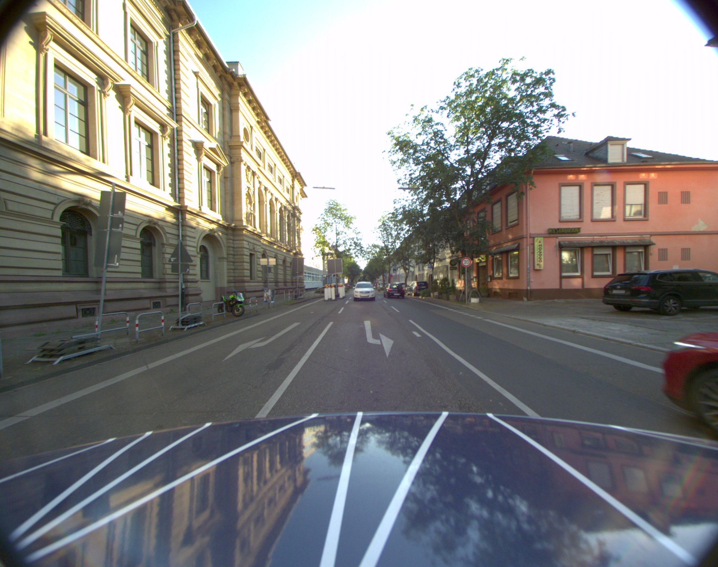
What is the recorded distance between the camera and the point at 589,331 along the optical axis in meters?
7.82

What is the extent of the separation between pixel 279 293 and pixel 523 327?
2306cm

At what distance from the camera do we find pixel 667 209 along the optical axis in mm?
15913

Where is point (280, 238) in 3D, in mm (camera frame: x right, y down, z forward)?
(-9662, -5780, 30470)

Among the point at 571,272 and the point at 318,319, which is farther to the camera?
the point at 571,272

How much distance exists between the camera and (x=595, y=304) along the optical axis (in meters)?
13.7

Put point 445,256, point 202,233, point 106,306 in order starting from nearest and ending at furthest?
point 106,306, point 202,233, point 445,256

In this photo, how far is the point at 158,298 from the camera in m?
12.3

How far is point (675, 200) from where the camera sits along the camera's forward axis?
1590 cm

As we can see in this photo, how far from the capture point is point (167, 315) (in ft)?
41.4

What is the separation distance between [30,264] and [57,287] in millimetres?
970

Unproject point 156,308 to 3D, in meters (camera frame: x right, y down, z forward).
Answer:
(-9.98, 1.06, 12.34)

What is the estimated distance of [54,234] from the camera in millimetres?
8242

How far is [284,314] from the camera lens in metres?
14.4

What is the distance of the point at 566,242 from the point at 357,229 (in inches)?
1005

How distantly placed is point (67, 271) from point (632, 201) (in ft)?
95.2

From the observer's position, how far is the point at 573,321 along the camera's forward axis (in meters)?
9.60

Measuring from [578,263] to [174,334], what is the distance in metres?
21.8

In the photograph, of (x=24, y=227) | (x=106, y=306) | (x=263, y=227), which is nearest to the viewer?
(x=24, y=227)

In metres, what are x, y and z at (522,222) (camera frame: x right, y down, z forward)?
(10.38, -4.08, 16.13)

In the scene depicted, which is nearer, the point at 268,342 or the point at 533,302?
the point at 268,342

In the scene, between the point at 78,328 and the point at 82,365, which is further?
the point at 78,328

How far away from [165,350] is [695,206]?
2868cm
